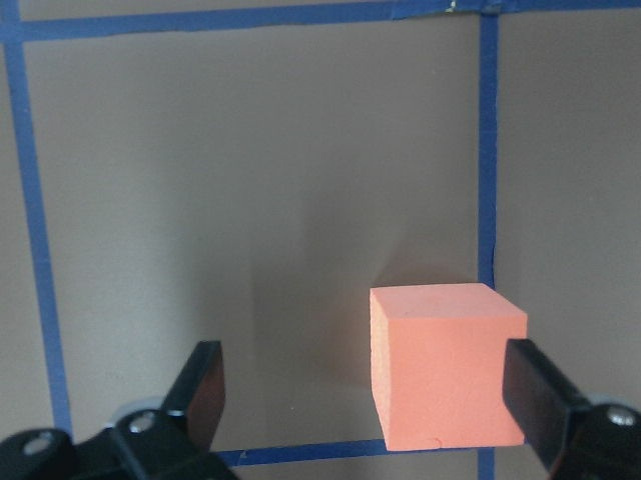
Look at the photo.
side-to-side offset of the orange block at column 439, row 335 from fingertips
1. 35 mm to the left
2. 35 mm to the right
2
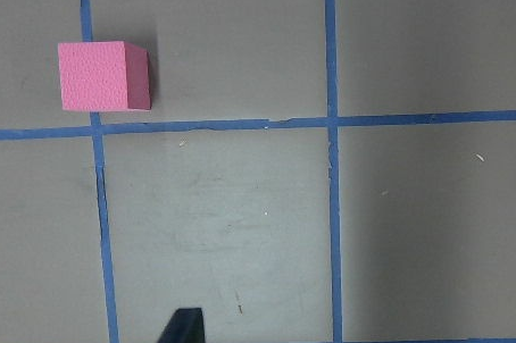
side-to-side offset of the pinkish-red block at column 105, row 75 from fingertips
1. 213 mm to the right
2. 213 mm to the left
2
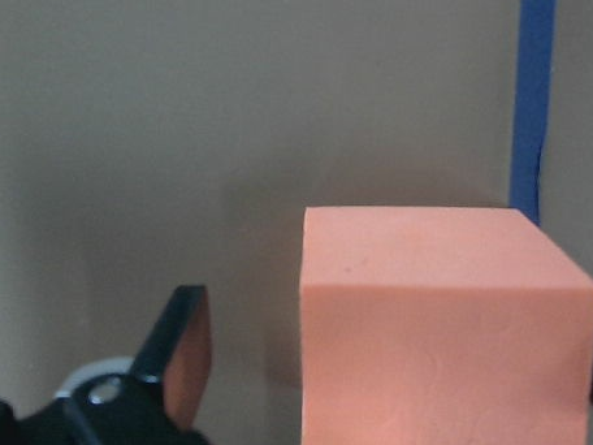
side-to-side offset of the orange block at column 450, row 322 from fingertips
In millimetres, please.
11 mm to the right
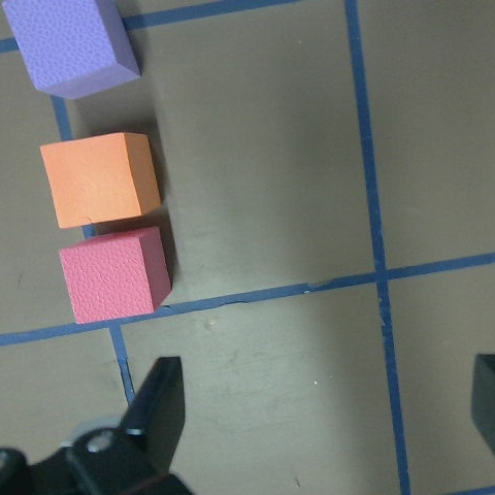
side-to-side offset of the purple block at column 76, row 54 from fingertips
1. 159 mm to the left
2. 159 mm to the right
1
